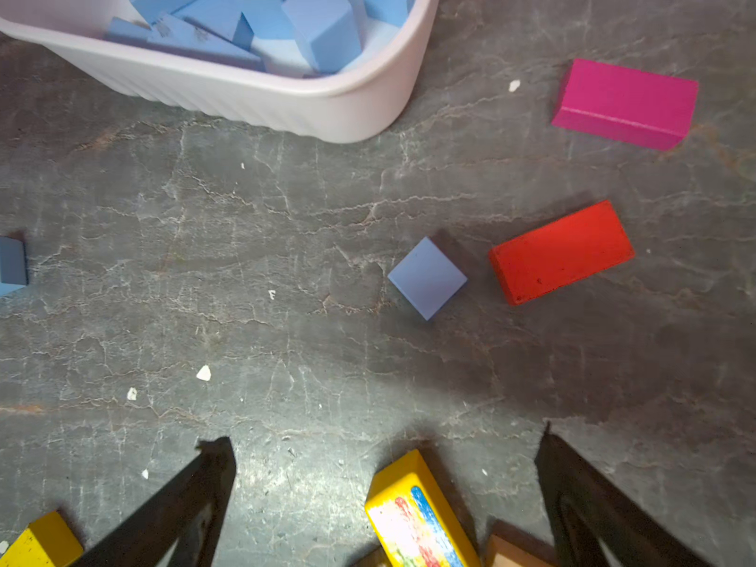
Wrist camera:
### Suppose the wrist-camera picture is spun 180 degrees. Of the blue block at <426, 278> or the magenta brick at <619, 103>, which ends up closer to the image's bottom?
The magenta brick.

### Sweeping your eyes left to right across the picture, which one do you see second, the blue block at <426, 278> or the magenta brick at <619, 103>?
The magenta brick.

### Would 'it's to the left of the blue block at <426, 278>' be a correct hint for locating the magenta brick at <619, 103> in this photo?
No.

